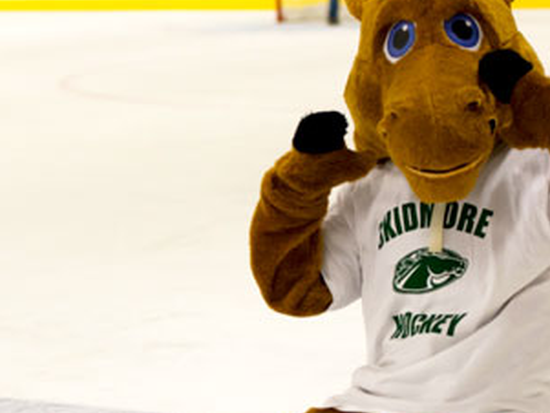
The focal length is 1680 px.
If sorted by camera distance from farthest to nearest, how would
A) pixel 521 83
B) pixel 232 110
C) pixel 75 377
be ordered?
pixel 232 110
pixel 75 377
pixel 521 83

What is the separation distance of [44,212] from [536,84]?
12.3 ft

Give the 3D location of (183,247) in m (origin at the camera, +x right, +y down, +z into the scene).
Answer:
(-0.28, 0.12, 5.09)

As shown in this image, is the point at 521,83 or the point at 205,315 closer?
the point at 521,83

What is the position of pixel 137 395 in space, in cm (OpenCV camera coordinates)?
(-27, 38, 335)

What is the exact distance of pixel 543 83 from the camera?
7.37ft

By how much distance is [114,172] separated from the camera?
6765 mm

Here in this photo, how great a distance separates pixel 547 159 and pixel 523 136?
0.12m

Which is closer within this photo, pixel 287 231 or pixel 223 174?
pixel 287 231

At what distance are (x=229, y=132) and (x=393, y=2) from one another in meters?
5.65

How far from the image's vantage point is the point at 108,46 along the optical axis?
1447cm

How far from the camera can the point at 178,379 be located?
137 inches

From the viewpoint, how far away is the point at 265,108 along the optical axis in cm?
911

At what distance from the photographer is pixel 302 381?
3445 mm

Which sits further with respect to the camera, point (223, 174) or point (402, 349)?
point (223, 174)

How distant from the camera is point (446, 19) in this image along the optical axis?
2352 mm

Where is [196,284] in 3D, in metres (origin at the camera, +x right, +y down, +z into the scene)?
(-0.21, 0.21, 4.52)

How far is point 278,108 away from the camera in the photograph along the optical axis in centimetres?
910

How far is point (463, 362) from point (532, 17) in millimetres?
14934

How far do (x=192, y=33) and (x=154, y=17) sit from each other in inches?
122

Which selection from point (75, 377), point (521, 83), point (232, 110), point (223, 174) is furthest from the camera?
point (232, 110)

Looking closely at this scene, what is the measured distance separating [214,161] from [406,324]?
4580 mm

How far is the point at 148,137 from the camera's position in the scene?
7.91 metres
